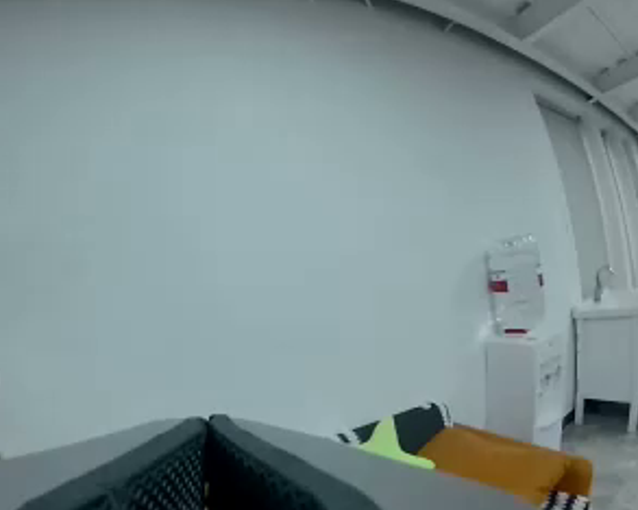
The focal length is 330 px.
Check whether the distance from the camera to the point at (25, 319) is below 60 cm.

No.

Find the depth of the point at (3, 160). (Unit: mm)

811 mm.

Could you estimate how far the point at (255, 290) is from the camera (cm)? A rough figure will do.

124 cm.

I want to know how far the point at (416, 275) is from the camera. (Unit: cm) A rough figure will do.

166 cm.

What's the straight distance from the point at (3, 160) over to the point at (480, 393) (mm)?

2520 mm.

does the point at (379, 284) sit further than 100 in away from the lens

No.

